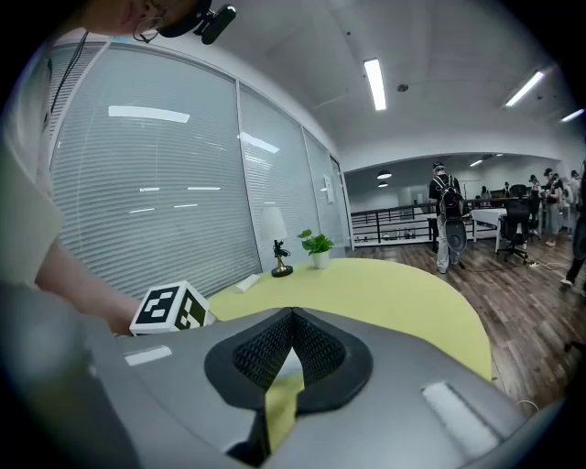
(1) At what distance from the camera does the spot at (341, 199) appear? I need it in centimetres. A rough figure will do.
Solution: 298 cm.
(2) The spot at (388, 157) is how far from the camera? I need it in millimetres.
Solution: 2665 mm.
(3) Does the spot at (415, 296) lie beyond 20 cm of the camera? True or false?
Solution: True.
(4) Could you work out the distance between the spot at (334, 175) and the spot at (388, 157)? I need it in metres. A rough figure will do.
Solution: 1.51 m.
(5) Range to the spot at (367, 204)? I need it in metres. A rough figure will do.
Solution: 3.96 m.
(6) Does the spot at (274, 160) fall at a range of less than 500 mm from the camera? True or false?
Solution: False.
